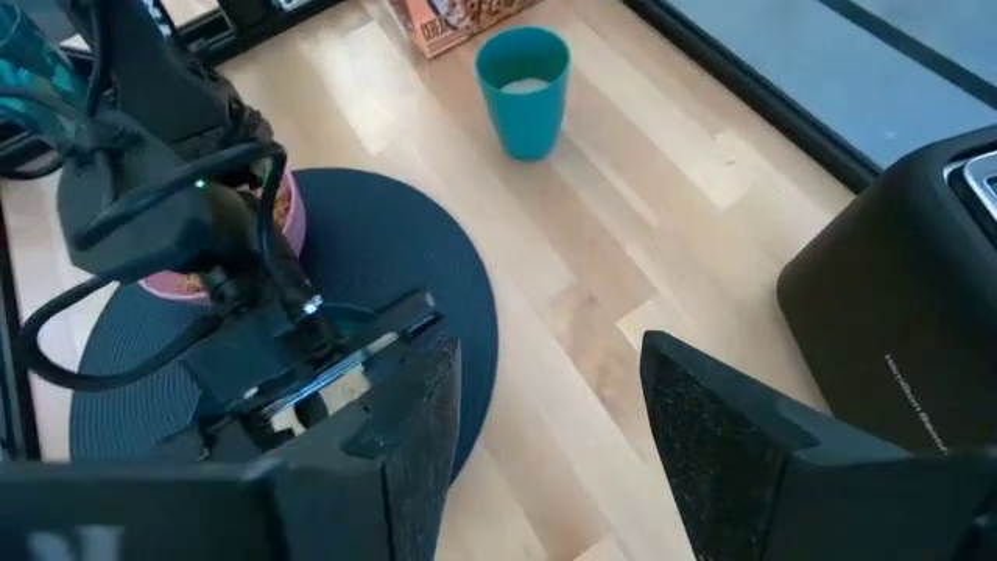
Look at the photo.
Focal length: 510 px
1. How far should the fingers shift up or down, in the wrist frame, to be in line with the cup near x=524, y=56?
A) up 0.085 metres
B) down 0.085 metres
A) up 0.085 metres
2. How far must I push the gripper forward so the fingertips line up with the cup near x=524, y=56?
A) 0.230 metres
B) 0.690 metres
C) 0.399 metres
D) 1.193 metres
C) 0.399 metres
